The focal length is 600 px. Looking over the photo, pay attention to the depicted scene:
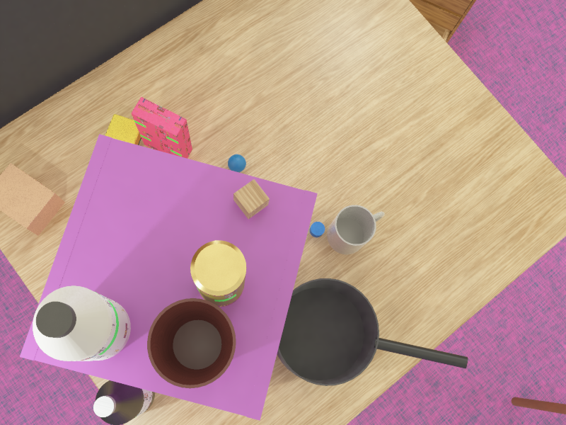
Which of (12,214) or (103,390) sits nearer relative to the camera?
(103,390)

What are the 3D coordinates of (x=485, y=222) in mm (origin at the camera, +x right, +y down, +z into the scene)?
(449, 23, 1339)

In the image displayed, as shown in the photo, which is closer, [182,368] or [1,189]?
[182,368]

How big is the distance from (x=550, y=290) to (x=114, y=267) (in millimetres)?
1821

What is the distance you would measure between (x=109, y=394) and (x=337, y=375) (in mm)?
477

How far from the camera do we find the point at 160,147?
127.7 cm

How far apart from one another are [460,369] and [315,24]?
49.20 inches

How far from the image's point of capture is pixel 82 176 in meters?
1.293

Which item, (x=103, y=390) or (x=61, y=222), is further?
(x=61, y=222)

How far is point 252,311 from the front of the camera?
69.7cm

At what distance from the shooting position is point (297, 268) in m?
0.712

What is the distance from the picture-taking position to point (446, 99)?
1.402 meters

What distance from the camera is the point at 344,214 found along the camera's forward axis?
1280mm

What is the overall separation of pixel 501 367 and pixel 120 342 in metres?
1.706

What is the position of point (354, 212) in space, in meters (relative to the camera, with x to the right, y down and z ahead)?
(0.150, 0.001, 1.262)

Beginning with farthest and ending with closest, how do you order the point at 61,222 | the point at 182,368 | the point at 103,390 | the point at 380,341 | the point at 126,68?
the point at 126,68, the point at 61,222, the point at 380,341, the point at 103,390, the point at 182,368

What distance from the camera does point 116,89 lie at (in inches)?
52.92

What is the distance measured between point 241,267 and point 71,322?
0.158m

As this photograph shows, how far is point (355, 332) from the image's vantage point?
4.123 ft

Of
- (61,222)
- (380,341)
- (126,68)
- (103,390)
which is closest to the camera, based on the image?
(103,390)

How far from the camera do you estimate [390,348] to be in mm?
1141

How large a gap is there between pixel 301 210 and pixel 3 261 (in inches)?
62.21

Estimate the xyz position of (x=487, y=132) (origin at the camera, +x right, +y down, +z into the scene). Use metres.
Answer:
(0.471, -0.185, 1.391)
